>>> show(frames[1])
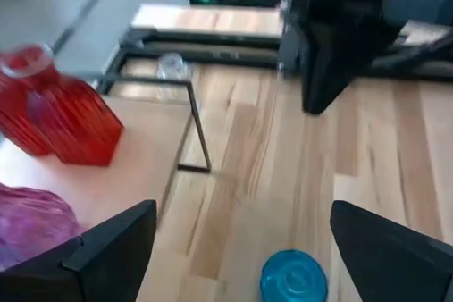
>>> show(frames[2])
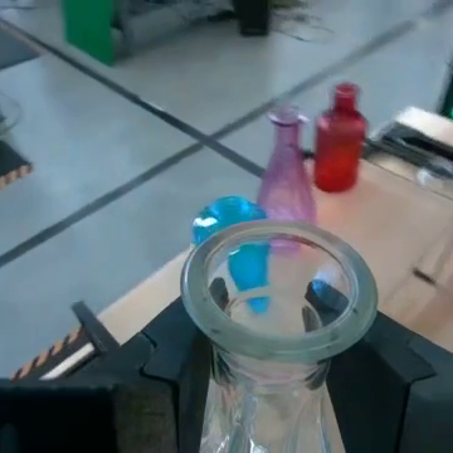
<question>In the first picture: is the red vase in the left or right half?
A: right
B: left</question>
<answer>B</answer>
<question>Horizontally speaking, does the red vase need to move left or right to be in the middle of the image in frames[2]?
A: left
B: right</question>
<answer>A</answer>
